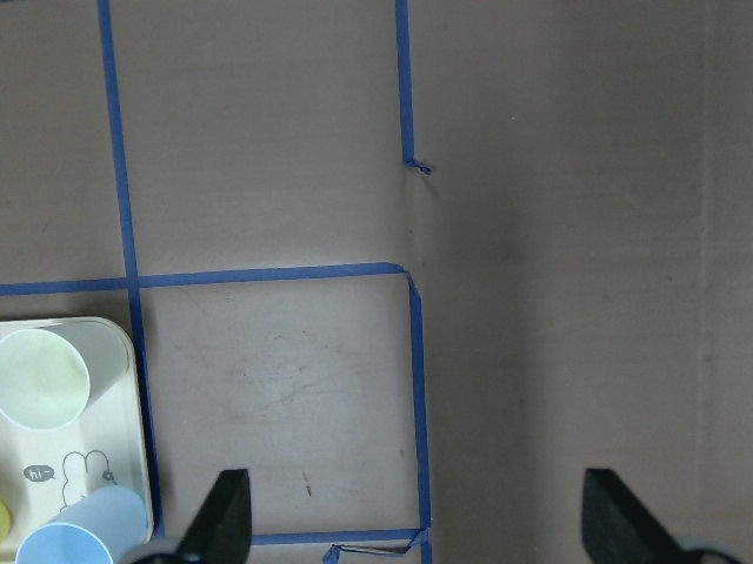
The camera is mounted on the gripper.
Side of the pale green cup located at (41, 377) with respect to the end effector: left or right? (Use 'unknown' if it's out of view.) Left
